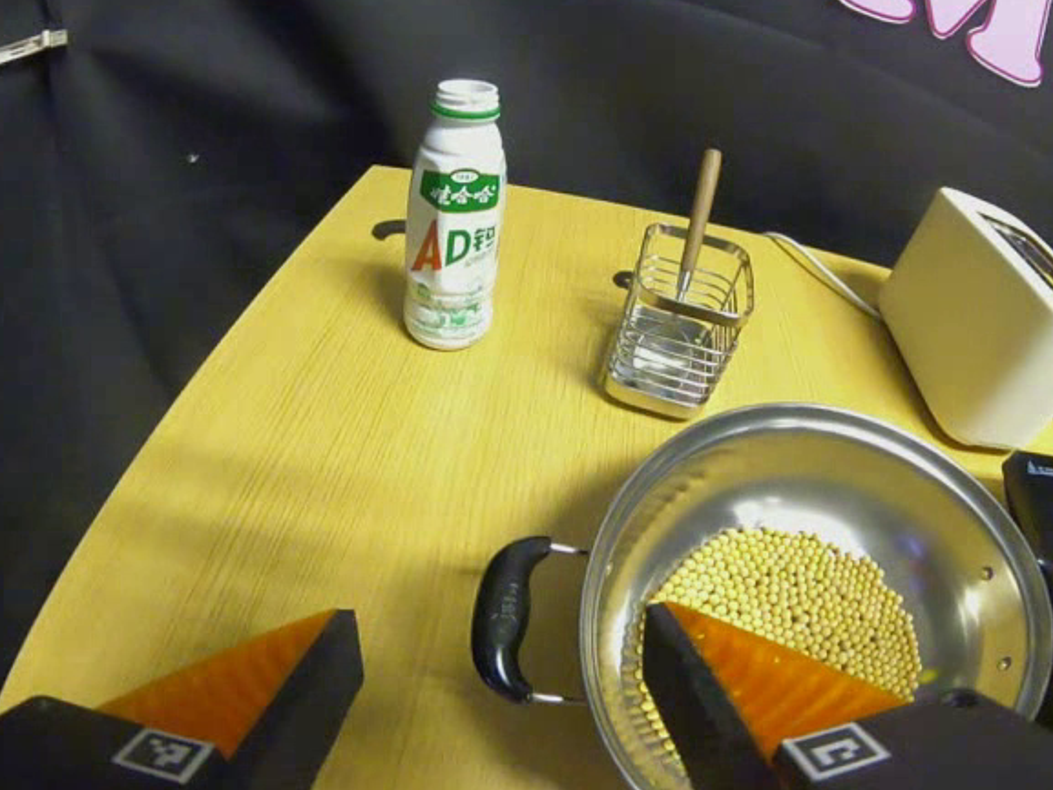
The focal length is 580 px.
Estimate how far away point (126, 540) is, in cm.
25.5
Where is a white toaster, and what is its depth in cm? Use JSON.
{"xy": [999, 320], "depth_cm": 33.4}
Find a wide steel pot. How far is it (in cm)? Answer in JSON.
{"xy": [780, 466], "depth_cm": 30.3}
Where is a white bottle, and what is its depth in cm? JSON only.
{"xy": [464, 161], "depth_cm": 32.3}
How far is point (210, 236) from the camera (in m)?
0.689
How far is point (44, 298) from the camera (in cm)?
55.5
